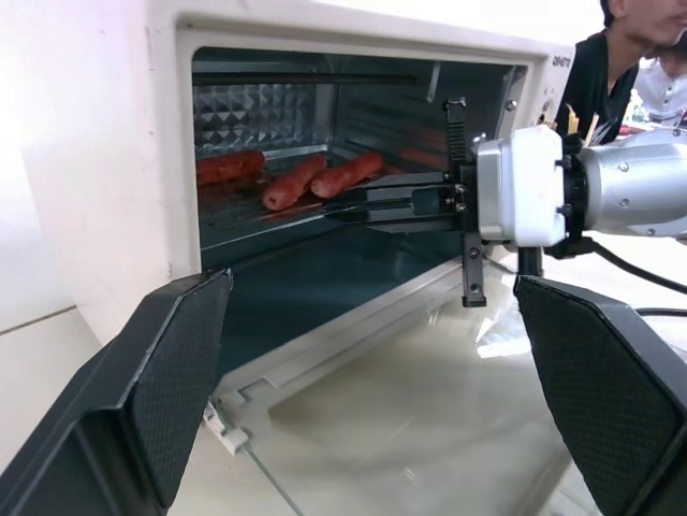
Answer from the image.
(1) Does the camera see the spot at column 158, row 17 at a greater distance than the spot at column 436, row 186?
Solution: no
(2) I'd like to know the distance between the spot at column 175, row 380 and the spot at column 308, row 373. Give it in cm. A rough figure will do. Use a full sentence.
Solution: The direct distance between the spot at column 175, row 380 and the spot at column 308, row 373 works out to 15 centimetres.
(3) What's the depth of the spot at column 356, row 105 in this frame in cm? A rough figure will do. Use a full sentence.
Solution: The distance between the camera and the spot at column 356, row 105 comes out to 47 centimetres.
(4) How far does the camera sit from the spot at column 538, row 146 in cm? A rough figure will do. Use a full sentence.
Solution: The spot at column 538, row 146 is at a depth of 19 centimetres.
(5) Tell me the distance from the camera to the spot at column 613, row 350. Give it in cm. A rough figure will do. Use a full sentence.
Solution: The distance between the camera and the spot at column 613, row 350 comes out to 7 centimetres.
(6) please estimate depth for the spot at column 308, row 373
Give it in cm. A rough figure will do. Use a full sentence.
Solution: The spot at column 308, row 373 is at a depth of 22 centimetres.
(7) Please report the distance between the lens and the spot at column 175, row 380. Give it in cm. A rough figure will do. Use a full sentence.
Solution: The camera depth at the spot at column 175, row 380 is 7 centimetres.
